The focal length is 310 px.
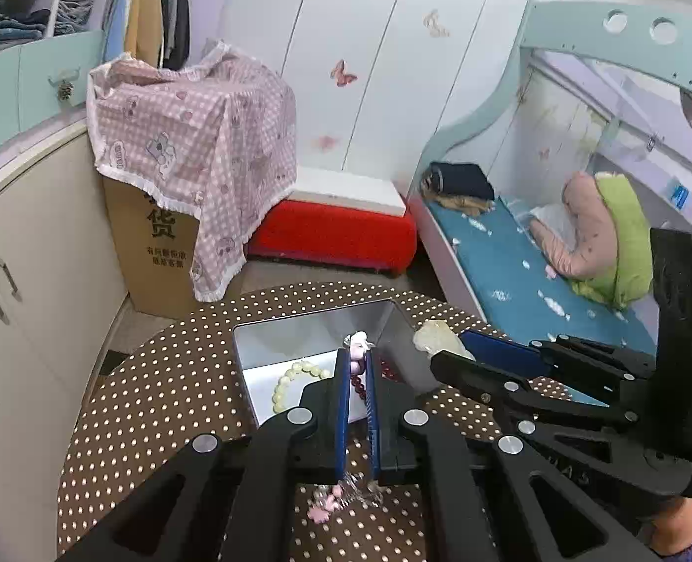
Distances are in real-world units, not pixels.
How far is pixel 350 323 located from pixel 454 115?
1468mm

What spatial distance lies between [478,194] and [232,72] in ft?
4.018

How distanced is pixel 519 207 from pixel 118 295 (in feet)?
6.616

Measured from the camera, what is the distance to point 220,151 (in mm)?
649

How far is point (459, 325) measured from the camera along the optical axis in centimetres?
36.6

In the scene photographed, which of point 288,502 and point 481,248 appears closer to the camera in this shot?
point 288,502

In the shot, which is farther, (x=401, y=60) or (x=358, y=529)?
(x=401, y=60)

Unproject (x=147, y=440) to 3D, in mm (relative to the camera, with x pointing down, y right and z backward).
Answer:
(128, -163, -186)

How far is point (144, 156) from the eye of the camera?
0.641 meters

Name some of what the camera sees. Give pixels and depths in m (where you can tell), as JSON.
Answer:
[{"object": "grey metal box", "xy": [309, 332], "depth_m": 0.256}, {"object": "pale bead bracelet", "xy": [296, 380]}, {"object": "small pink charm", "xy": [357, 342], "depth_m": 0.138}, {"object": "brown dotted cloth", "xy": [161, 395], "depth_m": 0.219}, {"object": "bed", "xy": [532, 266], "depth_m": 1.157}, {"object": "pale green jade pendant", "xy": [435, 337], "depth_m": 0.163}]

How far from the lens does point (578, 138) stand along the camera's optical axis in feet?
4.376

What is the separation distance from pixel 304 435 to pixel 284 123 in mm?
1259

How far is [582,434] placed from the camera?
81mm

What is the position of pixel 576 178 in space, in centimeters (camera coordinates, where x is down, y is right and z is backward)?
(-52.1, 114.6, -115.3)

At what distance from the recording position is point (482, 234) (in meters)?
1.251

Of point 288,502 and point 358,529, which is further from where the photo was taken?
point 358,529

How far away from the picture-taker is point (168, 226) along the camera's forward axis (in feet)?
2.707

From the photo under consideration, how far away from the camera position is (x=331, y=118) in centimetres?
132.5
